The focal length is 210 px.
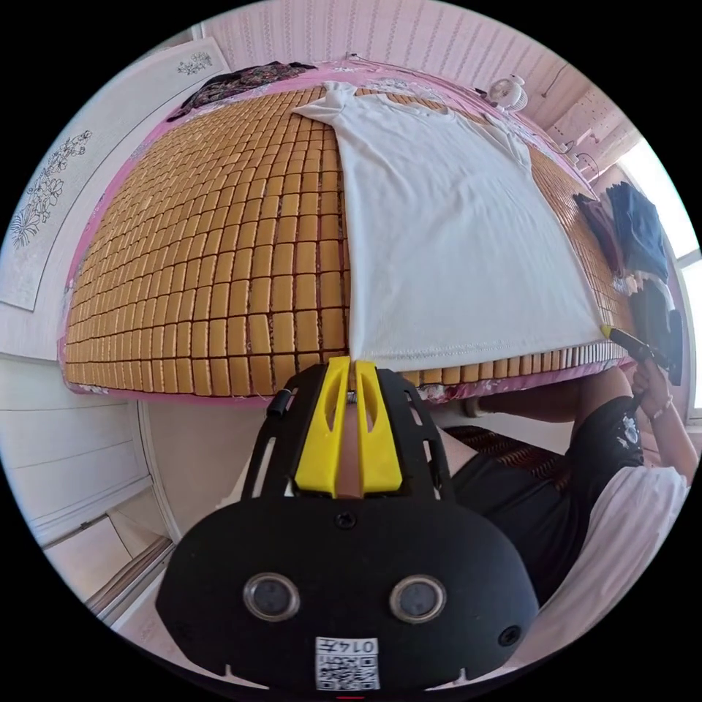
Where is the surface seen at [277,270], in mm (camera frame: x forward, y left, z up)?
(187, 74, 86)

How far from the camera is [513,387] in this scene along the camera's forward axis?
210 millimetres

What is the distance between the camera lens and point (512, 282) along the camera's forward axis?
0.673ft

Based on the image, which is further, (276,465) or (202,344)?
(202,344)

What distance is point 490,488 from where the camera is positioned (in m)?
0.205

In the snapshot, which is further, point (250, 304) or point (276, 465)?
point (250, 304)

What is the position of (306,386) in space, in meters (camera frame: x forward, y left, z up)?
(0.098, 0.022, -0.014)

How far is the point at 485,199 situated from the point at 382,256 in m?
0.220

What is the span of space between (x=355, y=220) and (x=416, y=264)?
0.080m

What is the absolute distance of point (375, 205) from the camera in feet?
0.646

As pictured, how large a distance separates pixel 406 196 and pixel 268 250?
0.583 feet

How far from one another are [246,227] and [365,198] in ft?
0.462

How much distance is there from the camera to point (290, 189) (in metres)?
0.195

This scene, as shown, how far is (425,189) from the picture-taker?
20.7 cm

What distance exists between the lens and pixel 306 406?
0.086 meters

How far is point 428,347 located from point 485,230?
19.3 centimetres

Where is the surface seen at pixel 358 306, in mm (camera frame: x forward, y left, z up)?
(181, -6, 46)

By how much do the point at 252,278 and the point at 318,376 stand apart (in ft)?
0.482

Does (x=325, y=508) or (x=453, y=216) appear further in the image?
(x=453, y=216)

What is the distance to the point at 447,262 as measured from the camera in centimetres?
19.8

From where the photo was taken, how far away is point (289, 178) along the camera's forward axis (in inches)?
7.74
